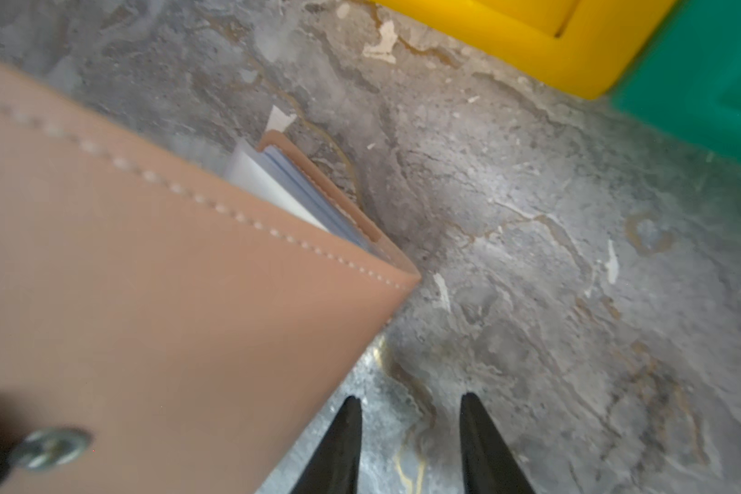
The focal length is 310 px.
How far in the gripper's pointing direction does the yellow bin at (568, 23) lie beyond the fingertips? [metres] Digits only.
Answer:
0.015
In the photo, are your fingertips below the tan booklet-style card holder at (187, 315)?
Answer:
Yes
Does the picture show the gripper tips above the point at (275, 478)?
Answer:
Yes
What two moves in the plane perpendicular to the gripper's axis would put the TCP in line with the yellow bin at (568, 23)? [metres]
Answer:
right by 0.033; up by 0.097
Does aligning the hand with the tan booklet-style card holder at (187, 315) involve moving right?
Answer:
No
